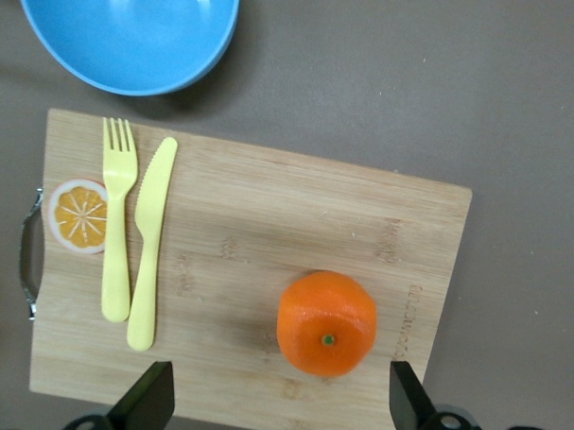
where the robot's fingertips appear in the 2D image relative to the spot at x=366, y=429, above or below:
Above
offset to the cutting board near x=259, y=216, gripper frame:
Left by 26 mm, up by 62 mm, forward by 130 mm
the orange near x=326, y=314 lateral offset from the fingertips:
Right by 24 mm
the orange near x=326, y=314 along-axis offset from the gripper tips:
81 mm
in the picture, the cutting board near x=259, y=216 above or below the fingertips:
Above
